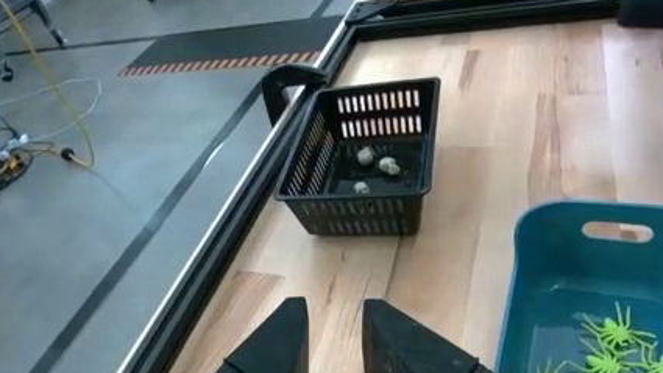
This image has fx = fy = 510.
The vertical direction in the picture that takes the lime green spider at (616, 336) to the black slotted bin at (381, 116) is up.
To line up with the black slotted bin at (381, 116), the gripper should sidestep right.
Direction to move the gripper sideways, toward the lime green spider: right.
toward the lime green spider, the camera-relative depth direction for the black slotted bin at (381, 116): closer
